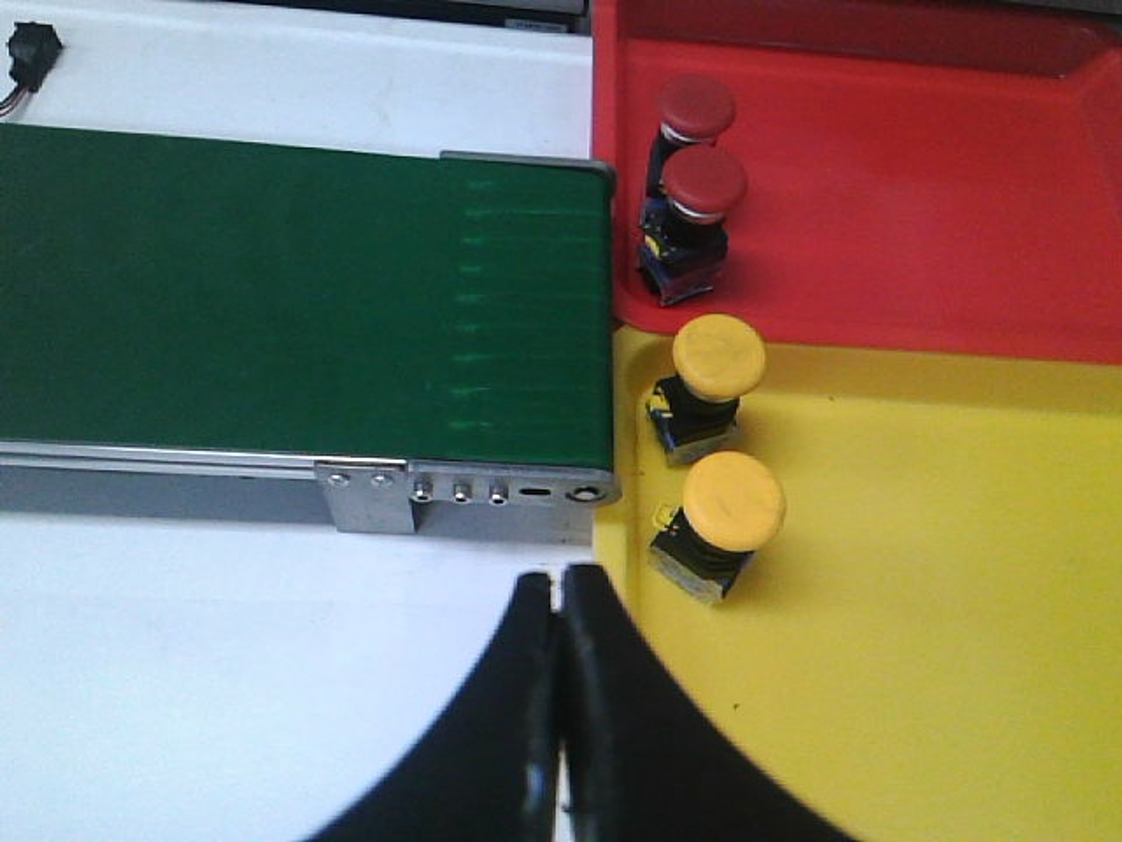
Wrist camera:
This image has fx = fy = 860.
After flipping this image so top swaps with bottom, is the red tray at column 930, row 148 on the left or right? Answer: Right
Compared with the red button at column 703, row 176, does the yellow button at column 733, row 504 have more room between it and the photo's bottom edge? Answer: No
